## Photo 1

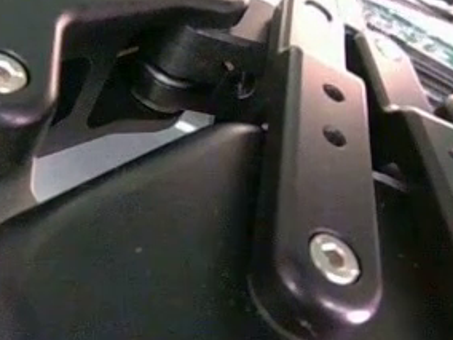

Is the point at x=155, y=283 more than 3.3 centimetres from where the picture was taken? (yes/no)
yes

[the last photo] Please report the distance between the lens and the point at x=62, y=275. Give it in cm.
5.8 centimetres

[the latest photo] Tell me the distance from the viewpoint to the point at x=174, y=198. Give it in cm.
7.2 centimetres

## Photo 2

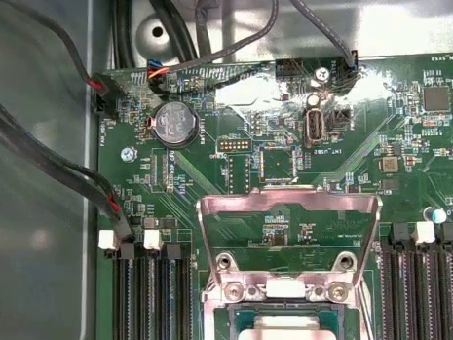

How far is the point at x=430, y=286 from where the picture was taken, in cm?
16.4 centimetres

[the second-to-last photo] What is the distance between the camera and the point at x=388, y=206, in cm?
8.7 centimetres

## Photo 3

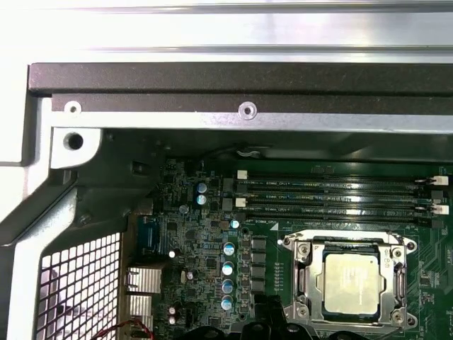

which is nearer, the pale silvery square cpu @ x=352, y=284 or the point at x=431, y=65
the point at x=431, y=65

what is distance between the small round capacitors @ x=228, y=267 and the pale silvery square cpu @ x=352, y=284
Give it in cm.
9.2 centimetres

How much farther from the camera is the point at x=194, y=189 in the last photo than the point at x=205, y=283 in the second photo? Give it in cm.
4.6 centimetres

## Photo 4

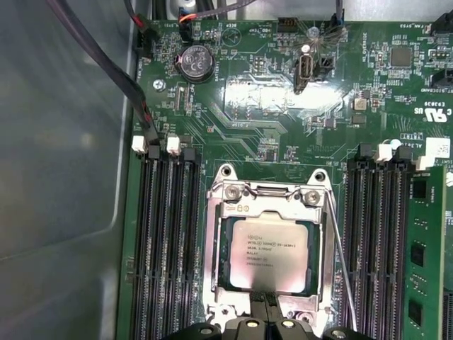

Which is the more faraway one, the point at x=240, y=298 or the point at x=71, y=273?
the point at x=240, y=298

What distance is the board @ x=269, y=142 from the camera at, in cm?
17.0 centimetres

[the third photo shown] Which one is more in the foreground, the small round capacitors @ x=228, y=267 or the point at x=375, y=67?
the point at x=375, y=67

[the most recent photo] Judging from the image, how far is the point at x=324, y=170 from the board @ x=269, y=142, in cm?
3.7 centimetres

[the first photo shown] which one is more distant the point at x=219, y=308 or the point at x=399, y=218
the point at x=399, y=218

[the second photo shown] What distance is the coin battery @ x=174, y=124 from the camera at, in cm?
18.4 centimetres

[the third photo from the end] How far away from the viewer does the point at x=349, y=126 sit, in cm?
18.0 centimetres

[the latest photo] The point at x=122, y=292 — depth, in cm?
17.3 centimetres

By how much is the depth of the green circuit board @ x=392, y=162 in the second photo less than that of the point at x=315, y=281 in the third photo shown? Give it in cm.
3.4 centimetres

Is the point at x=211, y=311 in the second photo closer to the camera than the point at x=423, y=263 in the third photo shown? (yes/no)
yes

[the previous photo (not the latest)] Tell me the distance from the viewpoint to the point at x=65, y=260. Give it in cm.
13.4 centimetres

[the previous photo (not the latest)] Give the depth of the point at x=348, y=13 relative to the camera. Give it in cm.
24.5 centimetres

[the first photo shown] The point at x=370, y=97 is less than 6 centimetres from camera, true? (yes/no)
no

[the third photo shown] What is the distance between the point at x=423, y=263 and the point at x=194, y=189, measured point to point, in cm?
18.3 centimetres

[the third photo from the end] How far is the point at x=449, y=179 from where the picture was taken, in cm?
17.2 centimetres

